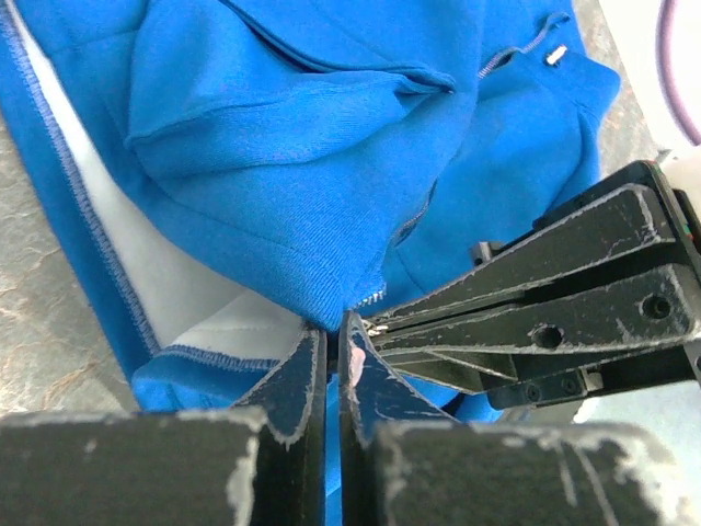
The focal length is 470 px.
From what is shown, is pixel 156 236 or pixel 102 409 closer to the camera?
pixel 102 409

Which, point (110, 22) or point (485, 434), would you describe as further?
point (110, 22)

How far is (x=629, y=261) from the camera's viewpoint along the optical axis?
0.509 feet

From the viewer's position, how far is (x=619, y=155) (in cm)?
59.6

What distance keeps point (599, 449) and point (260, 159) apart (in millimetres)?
164

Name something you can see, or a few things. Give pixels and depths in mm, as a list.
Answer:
- jacket [307, 264]: 158 mm

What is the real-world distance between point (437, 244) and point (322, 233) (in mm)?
225

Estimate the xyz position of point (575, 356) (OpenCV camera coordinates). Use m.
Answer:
(0.081, 0.034, 0.171)

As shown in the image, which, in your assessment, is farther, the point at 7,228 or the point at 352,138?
the point at 7,228

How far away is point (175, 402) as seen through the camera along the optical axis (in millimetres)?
259

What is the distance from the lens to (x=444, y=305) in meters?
0.17

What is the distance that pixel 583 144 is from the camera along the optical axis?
1.557 ft

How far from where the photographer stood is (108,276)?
0.830 ft

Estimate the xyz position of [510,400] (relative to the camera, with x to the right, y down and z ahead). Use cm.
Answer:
(7.0, 6.0, 20.7)

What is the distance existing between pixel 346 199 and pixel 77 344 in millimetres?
170

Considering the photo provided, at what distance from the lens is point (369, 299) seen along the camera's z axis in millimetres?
168

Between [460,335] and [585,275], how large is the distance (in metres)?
0.05

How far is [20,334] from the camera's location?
0.23 metres
